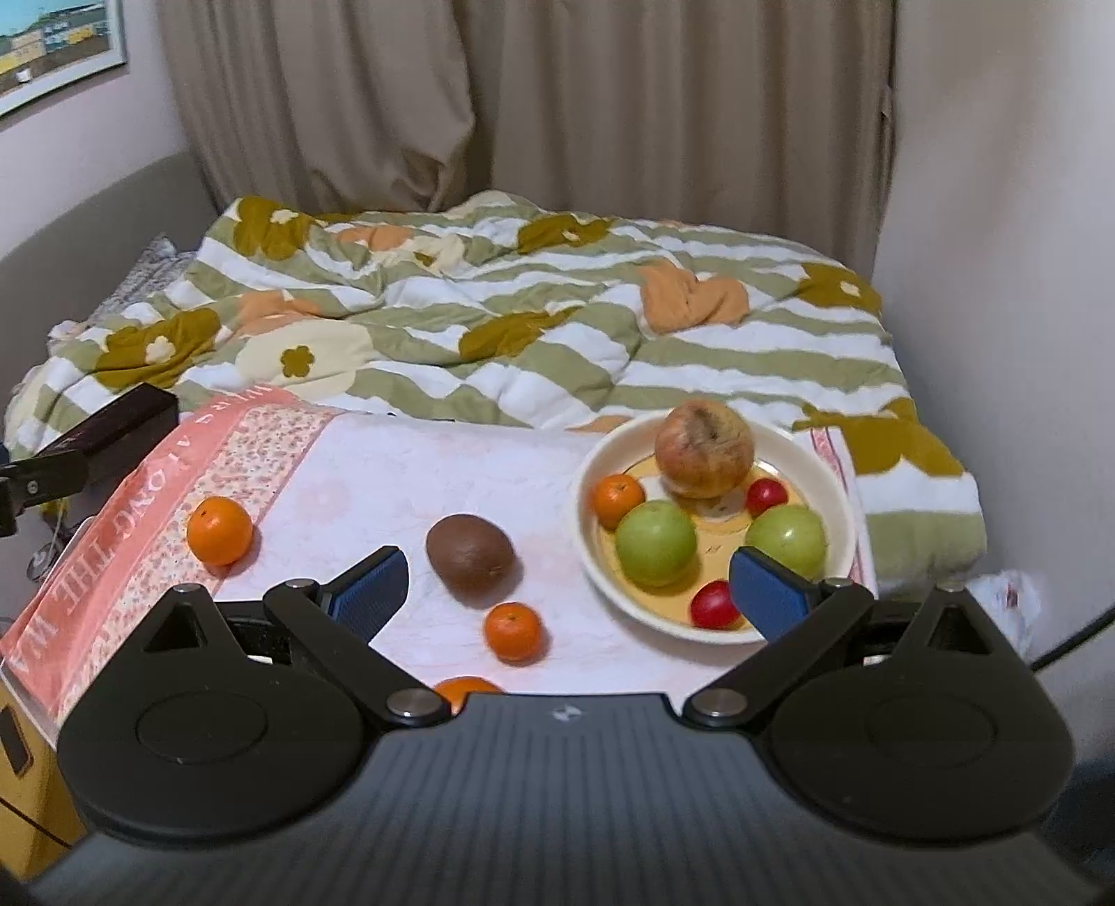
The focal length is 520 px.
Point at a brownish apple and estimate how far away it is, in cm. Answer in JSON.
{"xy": [702, 444], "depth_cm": 34.0}
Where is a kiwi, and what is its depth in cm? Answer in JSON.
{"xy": [470, 552], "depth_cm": 31.6}
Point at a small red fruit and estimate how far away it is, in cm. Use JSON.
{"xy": [764, 492], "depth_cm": 35.0}
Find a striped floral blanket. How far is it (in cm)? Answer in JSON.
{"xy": [683, 297], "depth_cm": 91.3}
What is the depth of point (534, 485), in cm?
40.1
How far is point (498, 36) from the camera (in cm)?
106.3
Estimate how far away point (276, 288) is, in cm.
99.3
